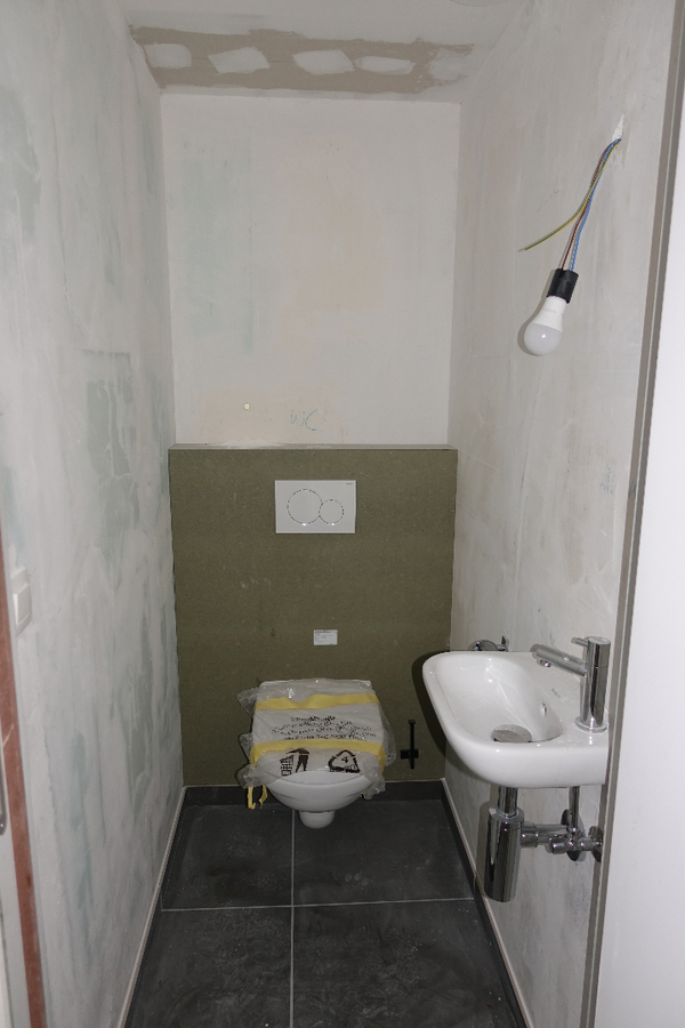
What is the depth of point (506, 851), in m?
1.16
